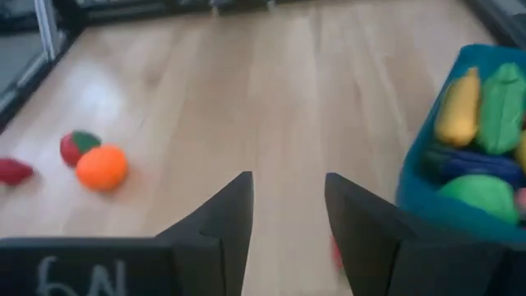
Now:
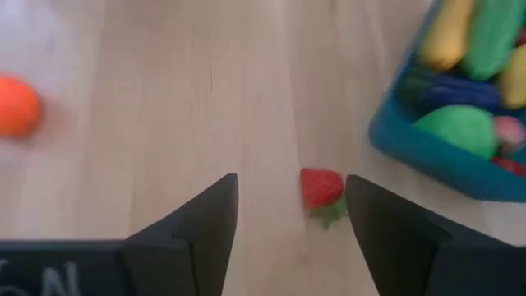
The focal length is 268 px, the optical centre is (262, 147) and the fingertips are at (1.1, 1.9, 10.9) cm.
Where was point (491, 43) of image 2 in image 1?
[500, 123]
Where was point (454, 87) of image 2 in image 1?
[472, 160]
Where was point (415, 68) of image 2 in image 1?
[433, 144]
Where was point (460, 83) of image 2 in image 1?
[478, 157]
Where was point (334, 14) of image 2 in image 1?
[359, 102]
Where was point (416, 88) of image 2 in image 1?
[435, 160]
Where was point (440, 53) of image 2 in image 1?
[453, 131]
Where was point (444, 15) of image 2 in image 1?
[452, 100]
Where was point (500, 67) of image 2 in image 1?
[515, 144]
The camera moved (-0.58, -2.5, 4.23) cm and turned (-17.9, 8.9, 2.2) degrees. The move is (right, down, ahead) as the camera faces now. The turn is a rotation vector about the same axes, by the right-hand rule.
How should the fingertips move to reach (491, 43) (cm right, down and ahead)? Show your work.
Match in image 1: (500, 123)
Lens distortion: small
With the camera's turn undone = (500, 123) rotated by (17.9, -8.9, -2.2) degrees = (447, 33)
Parallax in x = 447 - 491 = -44 px
Pixels from centre = 447 - 262 = 185 px
Depth = (focal length * move right - pixels from centre * move ahead) / parallax = (268 * (-0.58) - 185 * 4.23) / (-44) = (-155.44 - 782.55) / (-44) = -937.99 / (-44) = 21.3 cm
Right of the camera: about 18.4 cm
Down from the camera: about -8.4 cm
From the fingertips = (right, down, depth) - fingertips = (18.4, -8.4, 21.3) - (1.1, 1.9, 10.9) = (17.3, -10.3, 10.4) cm
Would closing now pinch that exact spot? no
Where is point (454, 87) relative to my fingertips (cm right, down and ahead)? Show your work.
Match in image 1: (472, 160)
Lens distortion: small
With the camera's turn undone = (472, 160) rotated by (17.9, -8.9, -2.2) degrees = (416, 70)
Parallax in x = 416 - 454 = -38 px
Pixels from centre = 416 - 262 = 154 px
Depth = (focal length * move right - pixels from centre * move ahead) / parallax = (268 * (-0.58) - 154 * 4.23) / (-38) = (-155.44 - 651.42) / (-38) = -806.86 / (-38) = 21.2 cm
Right of the camera: about 15.4 cm
Down from the camera: about -4.8 cm
From the fingertips = (right, down, depth) - fingertips = (15.4, -4.8, 21.2) - (1.1, 1.9, 10.9) = (14.3, -6.7, 10.3) cm
Would closing now pinch that exact spot? no
